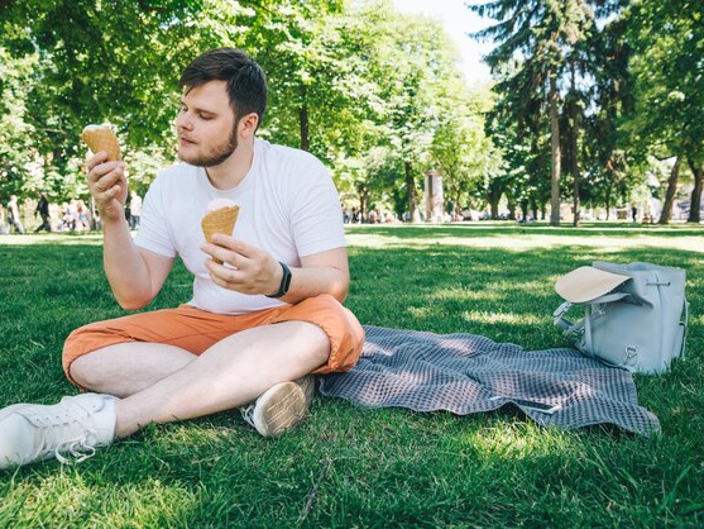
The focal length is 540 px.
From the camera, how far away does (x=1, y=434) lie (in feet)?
6.15

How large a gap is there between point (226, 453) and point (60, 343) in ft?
7.47

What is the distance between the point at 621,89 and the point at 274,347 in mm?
24720

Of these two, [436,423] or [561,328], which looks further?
[561,328]

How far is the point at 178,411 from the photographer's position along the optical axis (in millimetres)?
2247

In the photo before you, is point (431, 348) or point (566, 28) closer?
point (431, 348)

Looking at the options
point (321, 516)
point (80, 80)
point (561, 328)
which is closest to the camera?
point (321, 516)

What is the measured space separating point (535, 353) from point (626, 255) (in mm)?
7868

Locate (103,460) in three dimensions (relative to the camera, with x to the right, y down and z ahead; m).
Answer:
(-0.93, 0.73, 2.02)

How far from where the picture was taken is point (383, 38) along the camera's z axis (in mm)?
24318

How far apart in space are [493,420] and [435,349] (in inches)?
45.5

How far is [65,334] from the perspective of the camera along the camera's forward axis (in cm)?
401

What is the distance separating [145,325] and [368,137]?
24154 millimetres

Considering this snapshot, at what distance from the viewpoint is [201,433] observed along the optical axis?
225 cm

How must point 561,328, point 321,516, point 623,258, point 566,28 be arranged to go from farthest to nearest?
point 566,28 > point 623,258 > point 561,328 > point 321,516

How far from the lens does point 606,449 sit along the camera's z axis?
6.86ft

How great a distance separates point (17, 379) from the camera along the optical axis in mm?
3005

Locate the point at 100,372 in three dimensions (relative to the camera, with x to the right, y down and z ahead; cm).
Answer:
(-115, 49, 247)

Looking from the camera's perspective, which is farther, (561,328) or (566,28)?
(566,28)

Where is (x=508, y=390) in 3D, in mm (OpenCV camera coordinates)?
(802, 644, 2786)

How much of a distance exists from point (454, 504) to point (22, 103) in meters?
30.7

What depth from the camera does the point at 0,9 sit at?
1249cm

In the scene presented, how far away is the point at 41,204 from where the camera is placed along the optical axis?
26.6m
